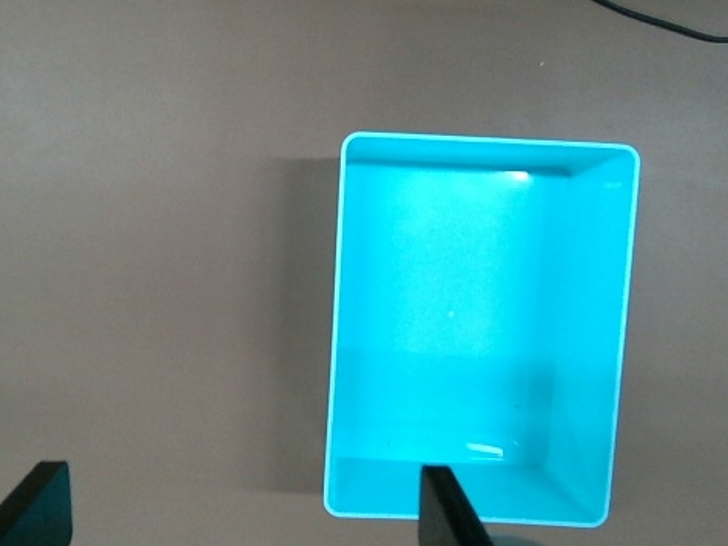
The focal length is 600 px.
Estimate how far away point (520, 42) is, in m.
0.567
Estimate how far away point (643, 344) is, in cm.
58.8
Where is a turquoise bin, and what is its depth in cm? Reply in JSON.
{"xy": [483, 259], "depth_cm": 58.3}
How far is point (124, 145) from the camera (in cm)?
58.0
